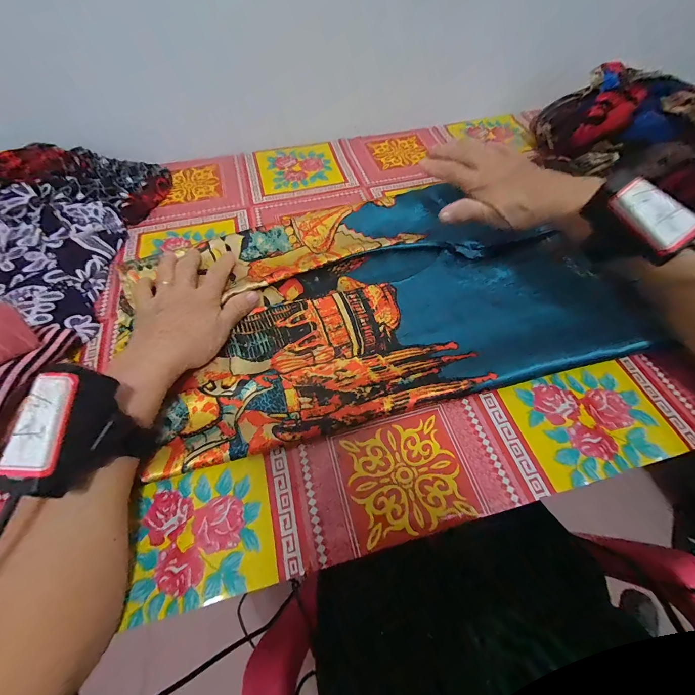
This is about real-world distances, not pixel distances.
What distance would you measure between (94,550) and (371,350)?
24.3 centimetres

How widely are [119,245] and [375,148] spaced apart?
0.39 m

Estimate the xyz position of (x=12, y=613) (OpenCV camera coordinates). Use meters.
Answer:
(-0.175, 0.139, 0.162)

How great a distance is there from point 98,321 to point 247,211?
0.717 feet

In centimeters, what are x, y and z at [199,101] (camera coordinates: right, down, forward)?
(-31.9, -53.0, 67.0)

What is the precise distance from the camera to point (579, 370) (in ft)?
0.92

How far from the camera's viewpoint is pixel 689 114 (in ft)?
1.17

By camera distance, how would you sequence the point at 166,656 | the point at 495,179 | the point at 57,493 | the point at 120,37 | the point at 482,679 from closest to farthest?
1. the point at 57,493
2. the point at 495,179
3. the point at 482,679
4. the point at 166,656
5. the point at 120,37

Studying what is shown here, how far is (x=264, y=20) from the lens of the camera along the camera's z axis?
1.985ft

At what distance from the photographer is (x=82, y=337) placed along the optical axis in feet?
1.00

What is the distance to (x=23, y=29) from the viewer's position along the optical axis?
1.650ft

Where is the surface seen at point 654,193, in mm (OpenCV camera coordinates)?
(211, -106, 213)

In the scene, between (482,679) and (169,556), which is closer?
(169,556)

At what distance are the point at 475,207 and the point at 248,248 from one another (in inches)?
9.84

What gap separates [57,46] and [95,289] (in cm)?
54.4

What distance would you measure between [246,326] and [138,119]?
2.105 feet

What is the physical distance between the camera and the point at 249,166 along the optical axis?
0.46m

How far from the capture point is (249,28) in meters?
0.61

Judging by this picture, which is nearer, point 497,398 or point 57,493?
point 57,493

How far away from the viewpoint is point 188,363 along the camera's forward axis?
0.865ft

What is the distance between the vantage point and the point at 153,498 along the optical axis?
237 millimetres

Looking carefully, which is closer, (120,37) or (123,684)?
(123,684)

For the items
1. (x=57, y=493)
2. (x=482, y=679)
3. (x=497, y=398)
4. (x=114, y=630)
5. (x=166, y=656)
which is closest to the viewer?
(x=57, y=493)
